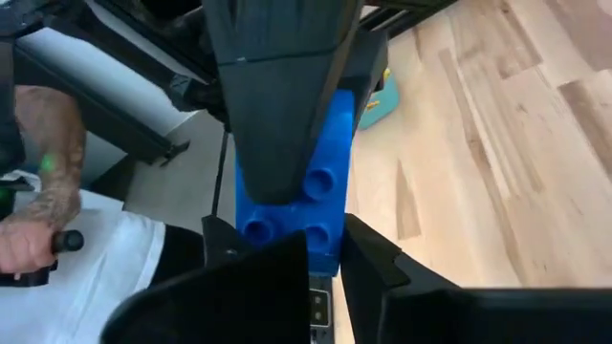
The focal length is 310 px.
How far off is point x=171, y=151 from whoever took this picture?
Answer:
About 122 inches from the camera.
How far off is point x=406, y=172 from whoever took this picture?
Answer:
About 17 inches from the camera.
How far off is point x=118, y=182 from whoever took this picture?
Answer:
About 148 inches from the camera.
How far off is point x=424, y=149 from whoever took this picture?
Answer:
About 16 inches from the camera.
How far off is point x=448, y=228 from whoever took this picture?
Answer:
About 14 inches from the camera.
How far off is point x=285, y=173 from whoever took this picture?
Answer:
About 3 inches from the camera.
